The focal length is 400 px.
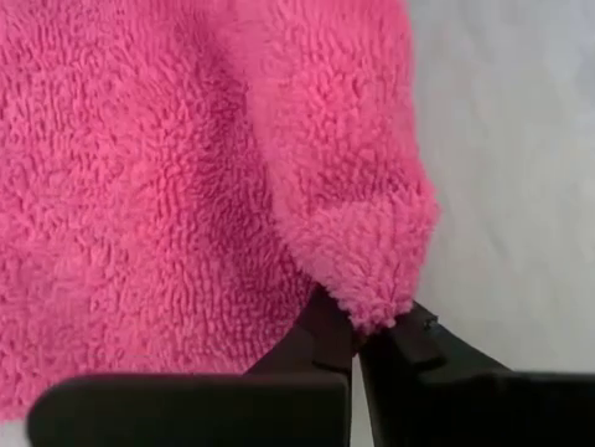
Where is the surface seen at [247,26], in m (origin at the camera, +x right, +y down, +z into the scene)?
(-0.013, -0.053, 0.108)

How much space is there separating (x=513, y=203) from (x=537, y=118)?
0.028 meters

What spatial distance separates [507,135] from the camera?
120 mm

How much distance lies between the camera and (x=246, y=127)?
0.116 m

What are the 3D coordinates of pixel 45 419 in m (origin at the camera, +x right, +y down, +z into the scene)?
(-0.022, 0.017, 0.036)

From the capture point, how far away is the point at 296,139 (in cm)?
9.9

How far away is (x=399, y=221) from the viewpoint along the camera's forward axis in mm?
92

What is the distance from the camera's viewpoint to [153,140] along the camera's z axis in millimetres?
116

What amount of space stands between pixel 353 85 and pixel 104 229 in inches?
3.06

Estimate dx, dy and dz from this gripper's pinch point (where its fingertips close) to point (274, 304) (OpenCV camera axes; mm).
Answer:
(-21, 2, 1)

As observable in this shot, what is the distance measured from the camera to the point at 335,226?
94 mm

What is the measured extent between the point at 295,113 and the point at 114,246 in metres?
0.062

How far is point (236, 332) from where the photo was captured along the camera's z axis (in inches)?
4.29

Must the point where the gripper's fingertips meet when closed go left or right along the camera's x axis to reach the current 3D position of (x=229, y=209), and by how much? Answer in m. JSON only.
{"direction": "left", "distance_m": 0.034}

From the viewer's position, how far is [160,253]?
11.2 cm

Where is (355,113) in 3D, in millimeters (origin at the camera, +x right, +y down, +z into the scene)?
(14, -27, 98)

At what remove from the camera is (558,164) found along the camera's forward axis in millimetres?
119

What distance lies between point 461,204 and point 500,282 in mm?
25

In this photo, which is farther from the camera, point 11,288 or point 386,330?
point 11,288

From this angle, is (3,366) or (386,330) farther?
(3,366)

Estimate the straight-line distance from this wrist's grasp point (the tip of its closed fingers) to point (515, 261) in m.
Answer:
0.050

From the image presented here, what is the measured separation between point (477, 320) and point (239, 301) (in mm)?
68

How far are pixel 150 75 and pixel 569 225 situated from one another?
0.132m

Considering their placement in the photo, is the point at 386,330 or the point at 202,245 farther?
the point at 202,245
